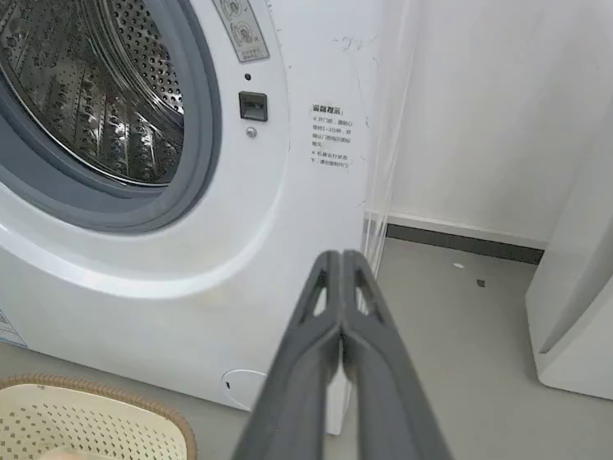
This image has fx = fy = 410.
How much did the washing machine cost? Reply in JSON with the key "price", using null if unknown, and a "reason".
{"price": null, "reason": "The photo can't show what it cost."}
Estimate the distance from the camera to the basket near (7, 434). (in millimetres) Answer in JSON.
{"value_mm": 524}
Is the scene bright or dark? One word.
Bright
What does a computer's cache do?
It keeps frequently used data close at hand so it can be accessed faster.
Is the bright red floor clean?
The floor is grey, not red.
